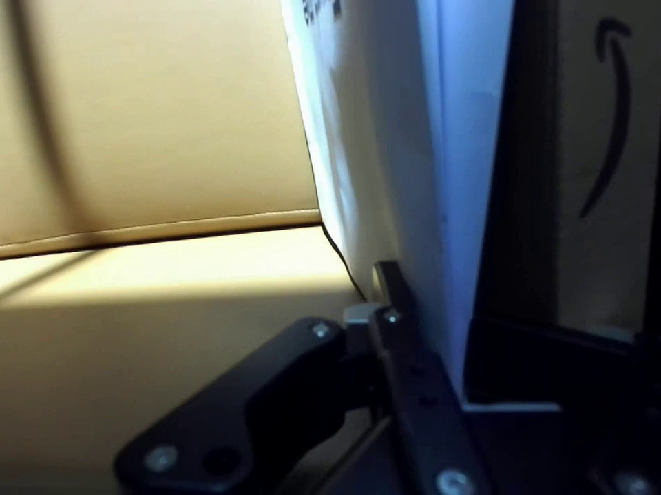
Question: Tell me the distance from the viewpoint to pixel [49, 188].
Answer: 37.9 cm

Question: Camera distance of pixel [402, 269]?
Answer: 15.2 cm

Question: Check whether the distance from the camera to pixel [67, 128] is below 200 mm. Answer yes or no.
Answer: No

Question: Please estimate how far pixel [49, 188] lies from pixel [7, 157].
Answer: 3.5 cm

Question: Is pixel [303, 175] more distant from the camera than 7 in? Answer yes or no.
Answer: Yes

